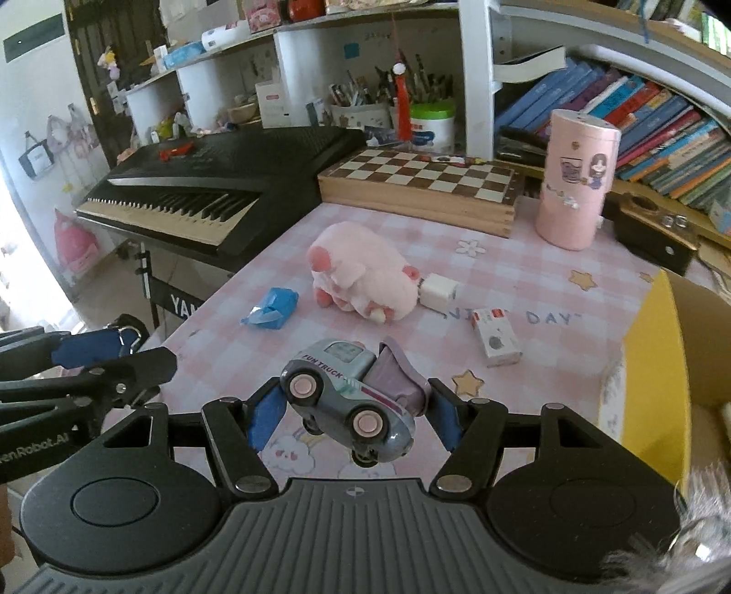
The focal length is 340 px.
(1) Verify: width of the pink plush toy at x=359, y=271 > 68 mm?
(1) No (2) Yes
Solution: 2
(2) Where along the depth axis is the wooden chessboard case at x=475, y=197, counting from the camera?
(1) 217 mm (2) 379 mm (3) 124 mm
Solution: 2
(3) Estimate depth: the pink plush toy at x=359, y=271.
(1) 170 mm (2) 284 mm
Solution: 2
